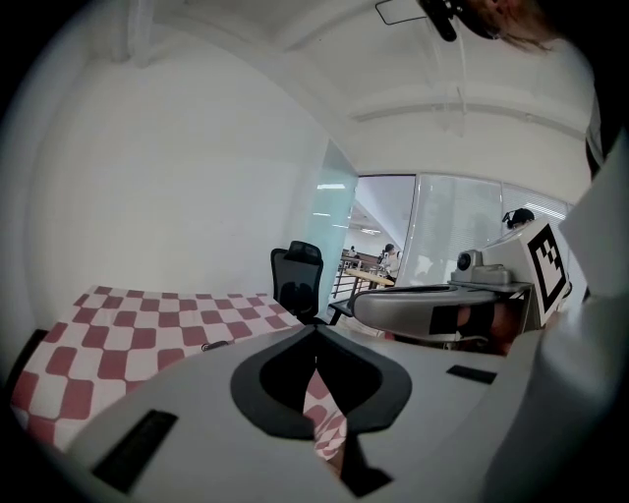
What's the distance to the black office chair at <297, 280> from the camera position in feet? Roughly 4.2 feet.
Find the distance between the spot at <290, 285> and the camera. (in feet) Roughly 4.0 feet.
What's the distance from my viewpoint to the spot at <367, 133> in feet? Roughly 6.6 feet.
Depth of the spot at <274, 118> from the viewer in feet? Roughly 3.5 feet.
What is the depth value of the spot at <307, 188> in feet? Roughly 5.1 feet.
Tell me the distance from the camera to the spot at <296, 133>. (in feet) Roughly 4.2 feet.
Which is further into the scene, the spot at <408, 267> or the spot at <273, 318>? The spot at <408, 267>.
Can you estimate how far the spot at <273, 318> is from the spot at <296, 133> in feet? Roughly 5.4 feet.
